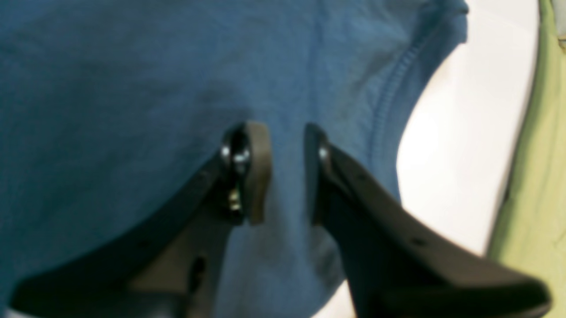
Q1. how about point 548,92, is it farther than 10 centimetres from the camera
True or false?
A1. True.

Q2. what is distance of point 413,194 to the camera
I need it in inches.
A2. 7.5

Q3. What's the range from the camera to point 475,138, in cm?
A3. 21.4

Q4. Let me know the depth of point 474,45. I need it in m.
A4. 0.213

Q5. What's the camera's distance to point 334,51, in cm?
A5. 16.9

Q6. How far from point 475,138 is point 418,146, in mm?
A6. 70

